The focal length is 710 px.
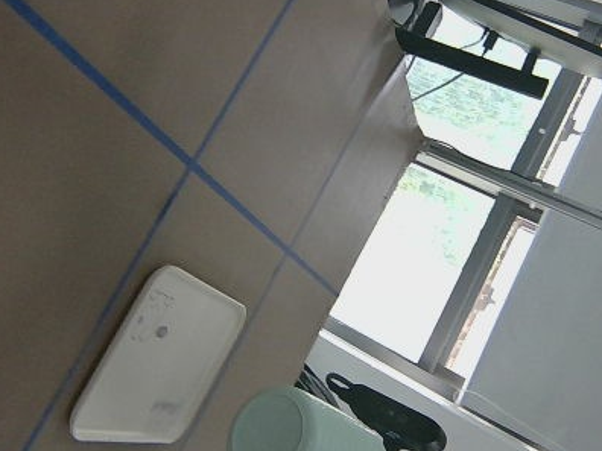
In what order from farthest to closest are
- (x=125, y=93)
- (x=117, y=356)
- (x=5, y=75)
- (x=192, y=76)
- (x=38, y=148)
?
(x=117, y=356), (x=192, y=76), (x=125, y=93), (x=38, y=148), (x=5, y=75)

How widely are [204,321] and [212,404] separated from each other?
193mm

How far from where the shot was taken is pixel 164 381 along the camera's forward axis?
91.2cm

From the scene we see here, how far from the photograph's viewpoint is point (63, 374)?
2.408 ft

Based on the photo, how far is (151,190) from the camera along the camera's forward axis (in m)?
0.726

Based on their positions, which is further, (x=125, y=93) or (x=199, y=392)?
(x=199, y=392)

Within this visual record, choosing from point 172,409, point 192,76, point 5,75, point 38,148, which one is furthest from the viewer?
point 172,409

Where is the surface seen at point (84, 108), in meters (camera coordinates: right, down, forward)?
(-0.185, -0.100, 0.595)

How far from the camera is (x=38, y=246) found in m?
0.623

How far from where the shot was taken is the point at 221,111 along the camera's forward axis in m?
0.771

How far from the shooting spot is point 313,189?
107.7cm

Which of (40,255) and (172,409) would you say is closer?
(40,255)

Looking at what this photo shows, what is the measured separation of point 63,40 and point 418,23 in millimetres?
889

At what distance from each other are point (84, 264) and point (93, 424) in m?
0.223

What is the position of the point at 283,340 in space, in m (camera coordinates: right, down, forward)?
(-0.030, 0.196, 1.219)

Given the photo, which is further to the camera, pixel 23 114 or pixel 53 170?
pixel 53 170

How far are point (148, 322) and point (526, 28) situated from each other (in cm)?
76.2

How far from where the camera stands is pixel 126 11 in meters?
0.586

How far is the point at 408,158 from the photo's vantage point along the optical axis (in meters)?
1.411

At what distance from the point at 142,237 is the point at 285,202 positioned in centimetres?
30.1

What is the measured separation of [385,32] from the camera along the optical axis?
1.065 m

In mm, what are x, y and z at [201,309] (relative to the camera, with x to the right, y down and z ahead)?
(-128, 107, 916)

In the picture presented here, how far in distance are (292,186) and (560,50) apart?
51.7 cm
